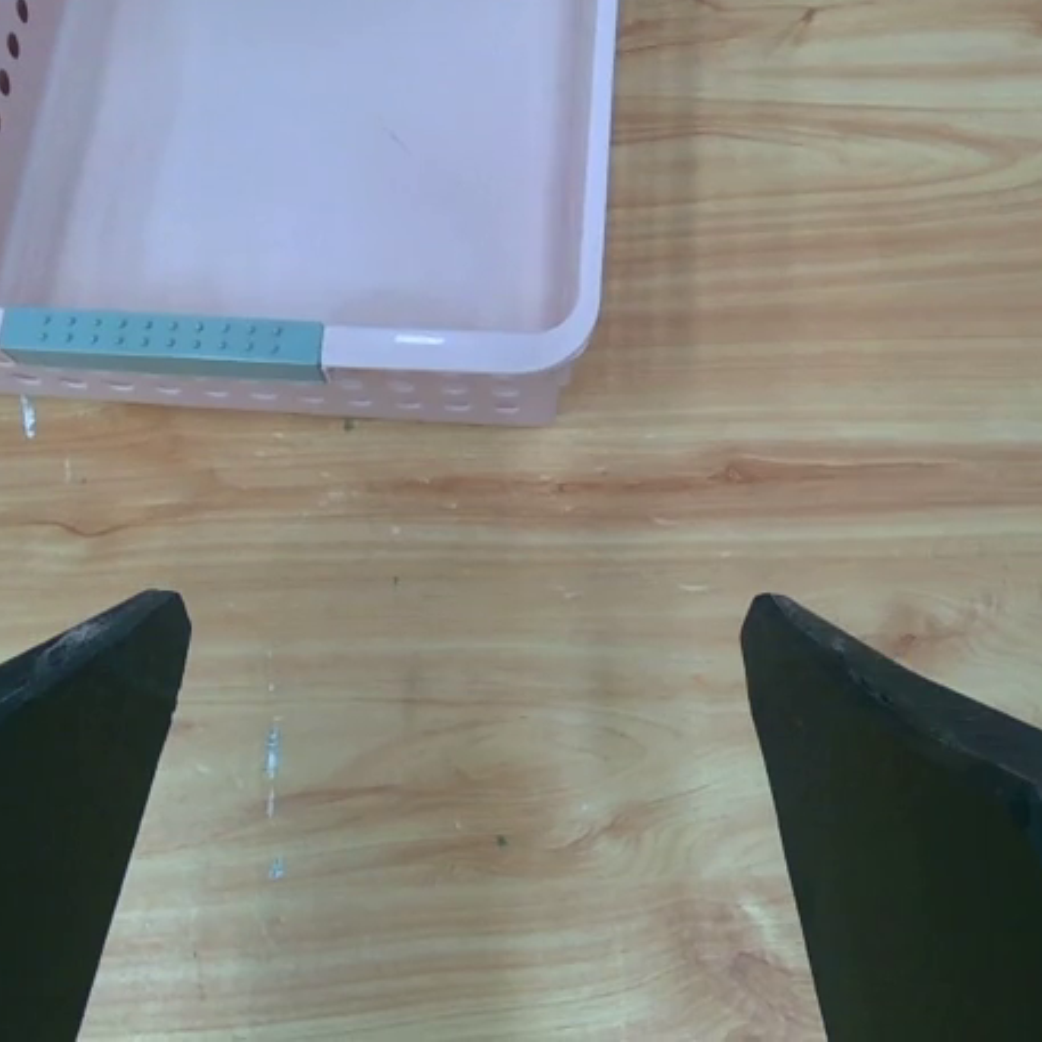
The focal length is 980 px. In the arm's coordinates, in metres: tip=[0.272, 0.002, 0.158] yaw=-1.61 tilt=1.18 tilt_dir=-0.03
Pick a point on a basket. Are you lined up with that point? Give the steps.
Basket: at (584, 222)
Spot straight below the gripper: (497, 707)
Error right in the image ≈ 0.025 m
Error up in the image ≈ 0.107 m
Image right, in the arm's axes = (cos(yaw), sin(yaw)) = (cos(-1.61), sin(-1.61)) = (-0.039, -0.999)
Image up, in the arm's axes = (-sin(yaw), cos(yaw)) = (0.999, -0.039)
Move = error right * image right + error up * image up = 0.025 * (-0.039, -0.999) + 0.107 * (0.999, -0.039) = (0.106, -0.029) m
New position = tip + move = (0.272, 0.002) + (0.106, -0.029) = (0.378, -0.027) m
Length of the move = sqrt(0.106^2 + (-0.029)^2) = 0.110 m
Lined up (within 0.02 m)? 0.110 >= 0.02, so no
